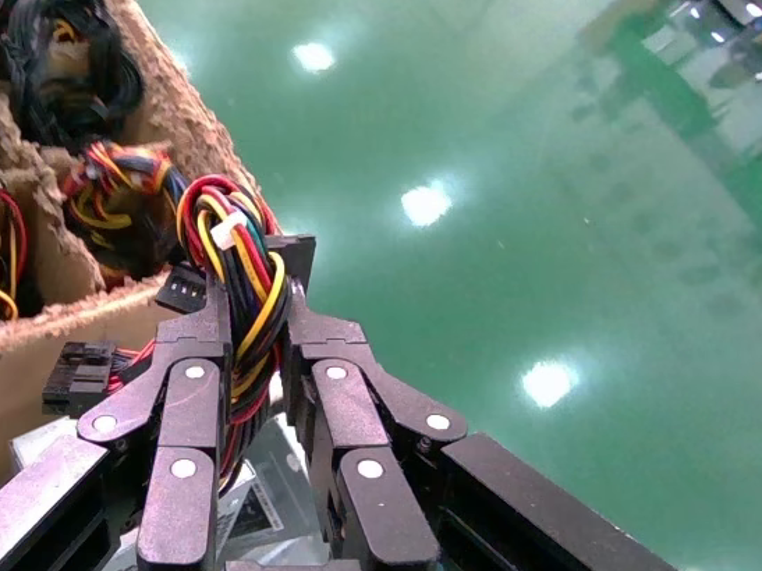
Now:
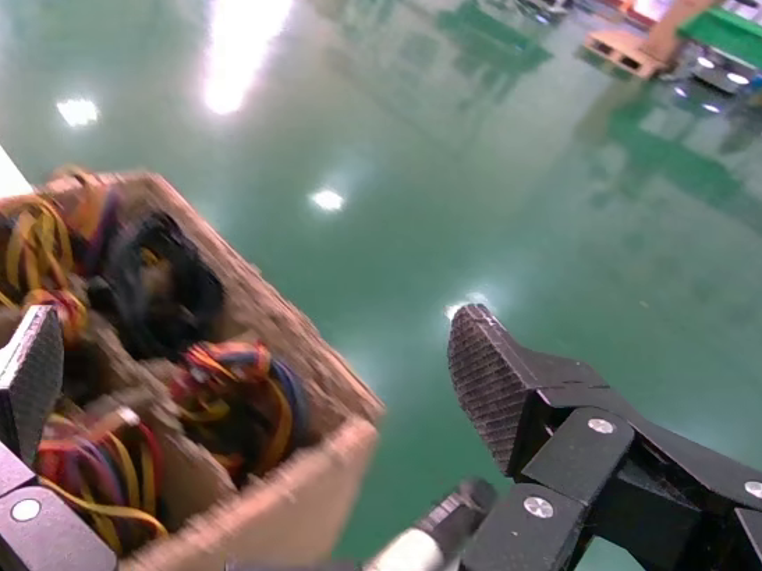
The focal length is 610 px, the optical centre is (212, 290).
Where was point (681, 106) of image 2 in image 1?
[690, 29]
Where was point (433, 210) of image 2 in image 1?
[415, 88]
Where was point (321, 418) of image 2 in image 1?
hidden
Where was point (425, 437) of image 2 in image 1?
[349, 309]
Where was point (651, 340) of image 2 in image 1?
[583, 257]
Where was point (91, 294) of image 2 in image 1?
out of view
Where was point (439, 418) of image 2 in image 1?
[367, 293]
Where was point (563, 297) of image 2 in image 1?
[515, 201]
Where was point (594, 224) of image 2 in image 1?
[566, 136]
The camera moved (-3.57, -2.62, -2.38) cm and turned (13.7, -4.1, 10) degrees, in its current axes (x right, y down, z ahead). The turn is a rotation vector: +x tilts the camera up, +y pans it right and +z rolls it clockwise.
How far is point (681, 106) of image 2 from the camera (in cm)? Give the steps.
Match in image 1: (690, 29)
Lens distortion: small
With the camera's turn undone = (690, 29) rotated by (-13.7, 4.1, -10) degrees = (679, 100)
Disparity in y = 100 - 106 = -6 px, too small to triangulate
Depth by eye ~ 364.5 cm
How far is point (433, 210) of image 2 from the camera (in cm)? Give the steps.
Match in image 1: (415, 88)
Lens distortion: small
With the camera's turn undone = (415, 88) rotated by (-13.7, 4.1, -10) degrees = (427, 203)
Disparity in y = 203 - 210 = -7 px, too small to triangulate
Depth by eye ~ 224.6 cm
